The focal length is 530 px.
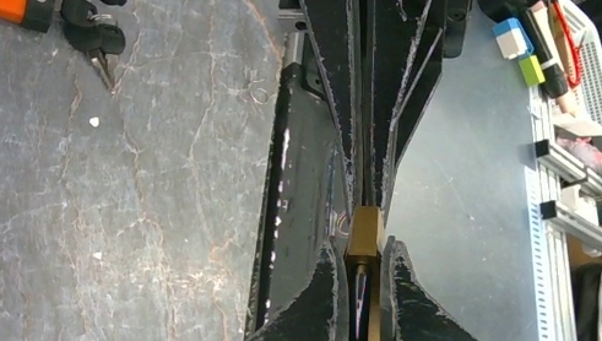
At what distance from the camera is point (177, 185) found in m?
0.439

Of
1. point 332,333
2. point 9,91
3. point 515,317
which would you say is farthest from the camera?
point 515,317

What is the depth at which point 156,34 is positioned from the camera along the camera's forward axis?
1.532 ft

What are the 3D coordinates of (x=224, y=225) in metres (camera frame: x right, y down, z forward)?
(-0.061, 0.046, 0.455)

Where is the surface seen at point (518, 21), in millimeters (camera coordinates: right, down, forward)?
(381, -263, 896)

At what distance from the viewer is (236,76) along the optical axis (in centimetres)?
50.7

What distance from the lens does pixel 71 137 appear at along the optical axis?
0.399 metres

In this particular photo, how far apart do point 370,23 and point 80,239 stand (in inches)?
11.50

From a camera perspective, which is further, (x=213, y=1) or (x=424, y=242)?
(x=424, y=242)

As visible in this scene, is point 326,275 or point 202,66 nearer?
point 326,275

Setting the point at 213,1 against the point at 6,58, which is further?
the point at 213,1

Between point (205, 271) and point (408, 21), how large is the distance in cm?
31.9

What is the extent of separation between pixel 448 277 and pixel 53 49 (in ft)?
1.524

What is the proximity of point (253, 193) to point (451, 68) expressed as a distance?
1.375 ft

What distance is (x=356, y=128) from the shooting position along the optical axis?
0.573 feet

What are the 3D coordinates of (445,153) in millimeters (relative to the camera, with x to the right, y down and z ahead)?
(193, -22, 687)

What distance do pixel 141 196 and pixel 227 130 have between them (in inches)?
4.03

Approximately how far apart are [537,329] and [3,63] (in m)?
0.700

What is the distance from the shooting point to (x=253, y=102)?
0.511m

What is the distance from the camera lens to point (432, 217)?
2.069 ft

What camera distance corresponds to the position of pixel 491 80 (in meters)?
0.830

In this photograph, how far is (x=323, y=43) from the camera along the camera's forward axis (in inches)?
6.60

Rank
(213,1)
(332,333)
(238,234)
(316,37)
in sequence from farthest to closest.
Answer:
1. (213,1)
2. (238,234)
3. (316,37)
4. (332,333)
